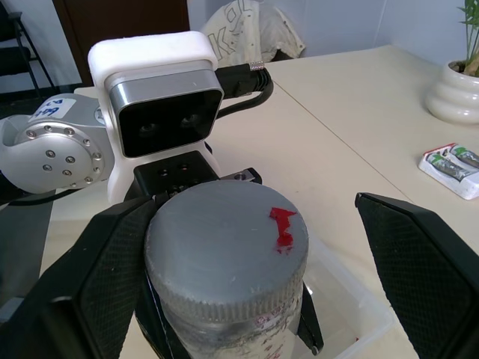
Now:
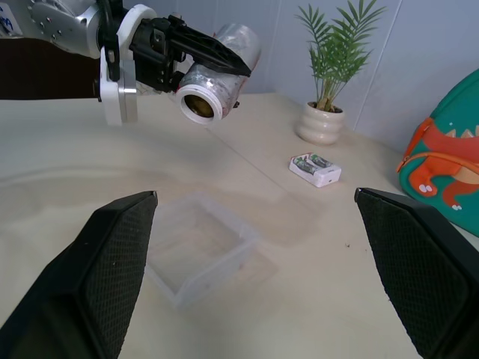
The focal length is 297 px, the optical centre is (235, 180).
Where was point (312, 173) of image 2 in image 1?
[458, 180]
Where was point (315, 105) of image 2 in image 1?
[461, 68]
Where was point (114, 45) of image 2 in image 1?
moved
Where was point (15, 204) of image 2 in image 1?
hidden
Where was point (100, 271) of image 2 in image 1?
on the gripper
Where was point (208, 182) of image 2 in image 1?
[309, 190]
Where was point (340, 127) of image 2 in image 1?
out of view
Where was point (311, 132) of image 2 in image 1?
[451, 106]
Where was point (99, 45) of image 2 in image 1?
moved
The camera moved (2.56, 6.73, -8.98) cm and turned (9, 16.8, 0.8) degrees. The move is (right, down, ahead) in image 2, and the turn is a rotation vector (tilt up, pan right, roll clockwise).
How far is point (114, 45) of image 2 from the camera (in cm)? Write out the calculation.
In image 1: it moved, so can't triangulate
Estimated depth ≈ 25.4 cm
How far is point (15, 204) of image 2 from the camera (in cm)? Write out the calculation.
In image 1: hidden, so can't triangulate
Estimated depth ≈ 35.5 cm
